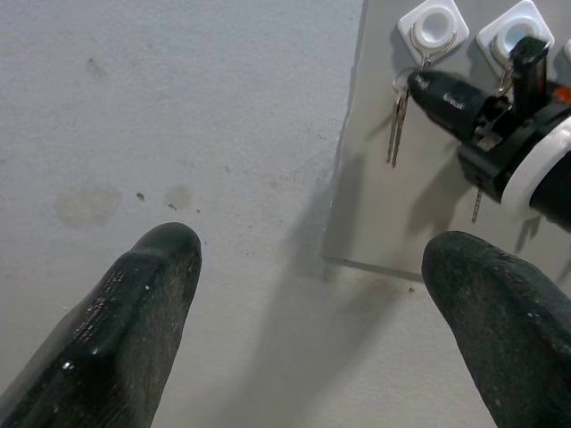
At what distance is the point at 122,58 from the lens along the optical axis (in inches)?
12.56

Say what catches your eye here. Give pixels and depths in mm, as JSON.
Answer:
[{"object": "keys", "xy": [394, 125], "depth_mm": 296}]

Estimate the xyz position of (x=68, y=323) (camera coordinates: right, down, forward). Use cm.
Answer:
(-3.7, 1.8, 6.0)

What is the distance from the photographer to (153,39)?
1.018ft

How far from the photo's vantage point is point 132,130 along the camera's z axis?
33.7 cm

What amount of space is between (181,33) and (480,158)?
0.26 metres

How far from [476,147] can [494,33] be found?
4.58 inches

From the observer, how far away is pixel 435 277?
0.10 meters

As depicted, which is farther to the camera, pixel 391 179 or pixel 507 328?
pixel 391 179

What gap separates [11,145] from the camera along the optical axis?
1.189 ft

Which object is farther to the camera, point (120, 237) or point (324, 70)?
point (120, 237)

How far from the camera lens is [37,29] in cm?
32.5

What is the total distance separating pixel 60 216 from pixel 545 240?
458 mm

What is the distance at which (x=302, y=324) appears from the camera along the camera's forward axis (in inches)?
14.44

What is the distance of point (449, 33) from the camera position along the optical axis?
267 millimetres

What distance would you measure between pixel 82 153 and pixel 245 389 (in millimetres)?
301

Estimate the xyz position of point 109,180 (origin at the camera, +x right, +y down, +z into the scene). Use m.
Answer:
(-0.177, -0.035, 0.355)

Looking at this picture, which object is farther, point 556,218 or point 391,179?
point 391,179
